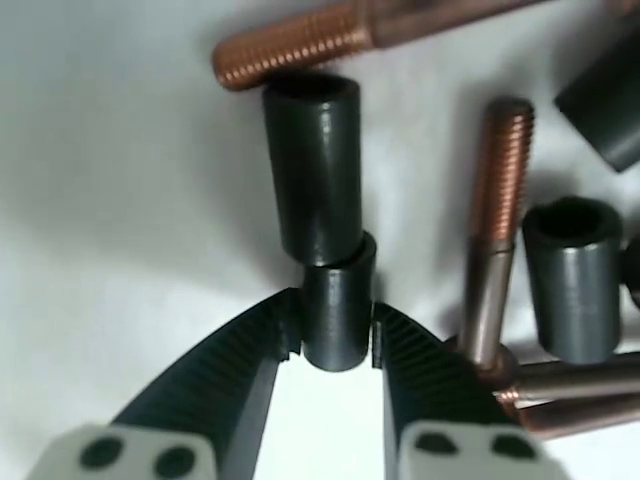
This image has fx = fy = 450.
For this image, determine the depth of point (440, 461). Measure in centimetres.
7.0

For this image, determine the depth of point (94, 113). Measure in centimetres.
11.5

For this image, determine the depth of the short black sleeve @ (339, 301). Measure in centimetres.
11.2

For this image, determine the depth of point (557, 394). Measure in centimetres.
13.2

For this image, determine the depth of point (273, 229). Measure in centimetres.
12.8

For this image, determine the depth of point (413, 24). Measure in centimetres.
9.4

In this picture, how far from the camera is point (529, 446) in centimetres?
7.4

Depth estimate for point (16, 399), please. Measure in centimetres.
18.3

